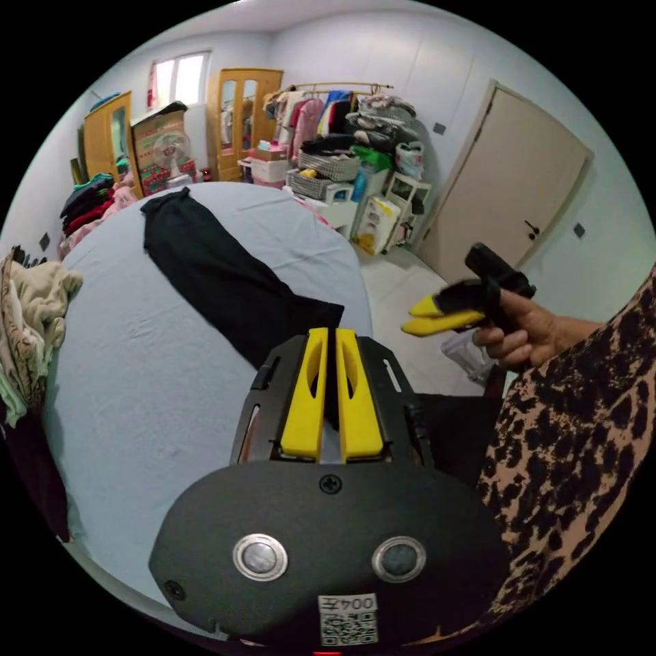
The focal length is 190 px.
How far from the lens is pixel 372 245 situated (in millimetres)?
2335

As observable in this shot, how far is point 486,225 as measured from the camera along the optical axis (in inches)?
66.38

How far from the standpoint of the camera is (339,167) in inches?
59.15

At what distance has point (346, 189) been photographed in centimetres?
174.7

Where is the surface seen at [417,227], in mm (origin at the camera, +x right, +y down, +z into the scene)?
(1216, -1529, 2363)

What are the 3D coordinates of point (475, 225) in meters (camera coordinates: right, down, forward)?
(1.803, -1.381, 1.795)

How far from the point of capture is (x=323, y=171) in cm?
156.0

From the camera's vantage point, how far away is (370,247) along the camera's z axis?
238.2cm

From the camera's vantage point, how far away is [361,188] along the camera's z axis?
1820 millimetres

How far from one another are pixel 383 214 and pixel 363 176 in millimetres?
504

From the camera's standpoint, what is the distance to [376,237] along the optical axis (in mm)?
2247

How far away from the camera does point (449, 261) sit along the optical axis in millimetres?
2312

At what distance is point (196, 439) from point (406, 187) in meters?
2.714

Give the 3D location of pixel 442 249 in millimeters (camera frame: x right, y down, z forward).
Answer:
(1550, -1205, 2301)
